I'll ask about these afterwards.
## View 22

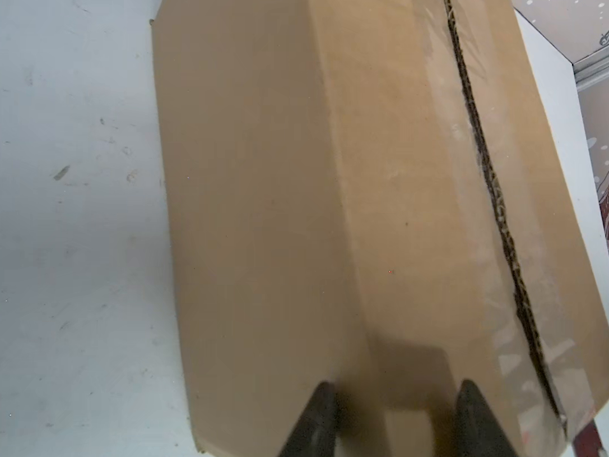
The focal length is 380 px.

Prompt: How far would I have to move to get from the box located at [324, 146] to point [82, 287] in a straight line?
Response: 16.6 cm.

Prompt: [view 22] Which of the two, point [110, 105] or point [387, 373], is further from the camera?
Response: Point [110, 105].

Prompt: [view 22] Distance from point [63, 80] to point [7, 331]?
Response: 11.5 cm.

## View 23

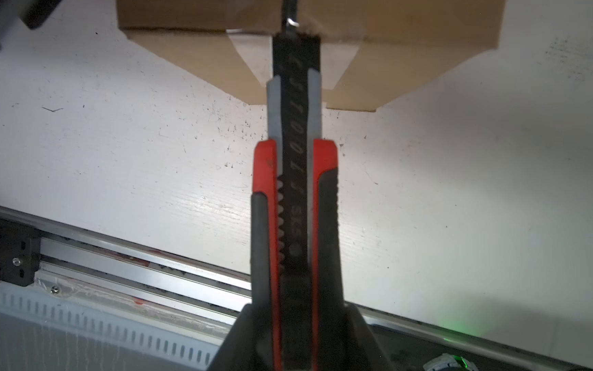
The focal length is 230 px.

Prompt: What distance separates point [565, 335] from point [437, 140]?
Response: 25.3 cm.

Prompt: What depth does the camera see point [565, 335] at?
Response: 25.1 cm.

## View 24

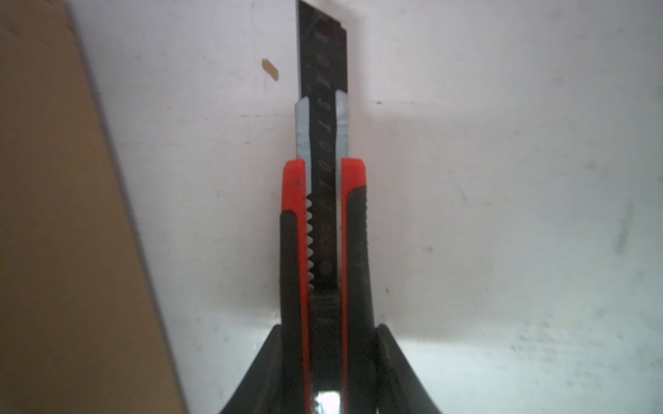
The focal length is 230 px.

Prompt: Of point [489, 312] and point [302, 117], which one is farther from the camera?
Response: Point [489, 312].

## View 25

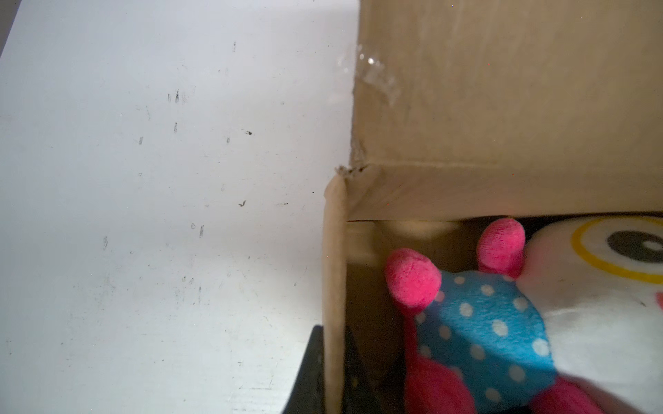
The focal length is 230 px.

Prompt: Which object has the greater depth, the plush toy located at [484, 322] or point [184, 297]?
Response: Point [184, 297].

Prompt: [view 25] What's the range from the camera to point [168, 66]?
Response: 28.3 cm.

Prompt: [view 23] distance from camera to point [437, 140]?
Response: 23.1 cm.

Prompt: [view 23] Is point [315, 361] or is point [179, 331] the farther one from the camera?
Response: Point [179, 331].

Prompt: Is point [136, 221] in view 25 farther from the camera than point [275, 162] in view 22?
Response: Yes.

